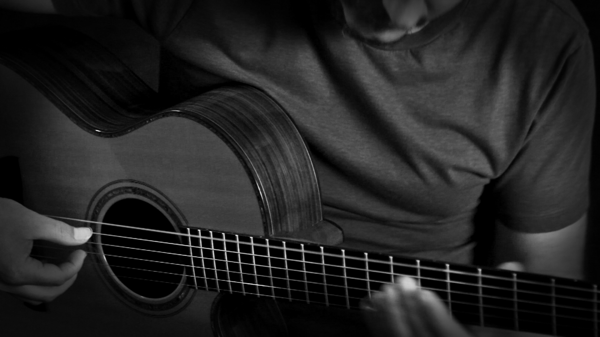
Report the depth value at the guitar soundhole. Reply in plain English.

From the viewpoint of this photo, the guitar soundhole is 27.6 inches away.

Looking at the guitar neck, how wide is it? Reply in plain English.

Side to side, the width of the guitar neck is about 2.0 inches.

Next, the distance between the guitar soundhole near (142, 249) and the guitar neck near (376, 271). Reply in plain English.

The actual distance between the guitar soundhole near (142, 249) and the guitar neck near (376, 271) is close to 9.1 inches.

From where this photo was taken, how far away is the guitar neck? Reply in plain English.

The guitar neck lies at roughly 24.2 inches from the camera.

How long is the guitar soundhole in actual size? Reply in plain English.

End to end, the guitar soundhole spans about 4.0 inches.

